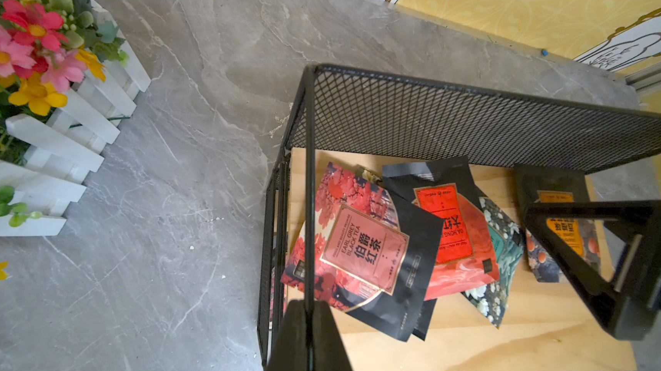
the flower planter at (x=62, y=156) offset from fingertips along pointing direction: 17 centimeters.
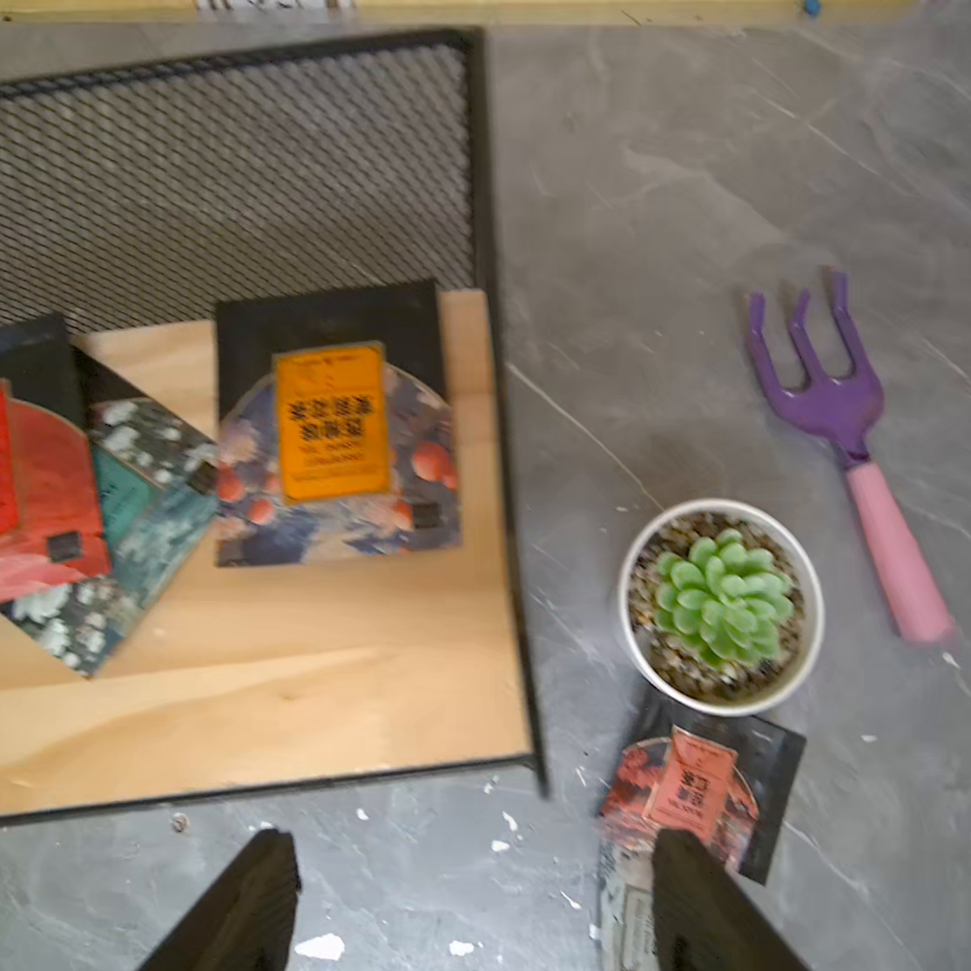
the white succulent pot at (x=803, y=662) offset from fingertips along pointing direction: 15 centimeters.
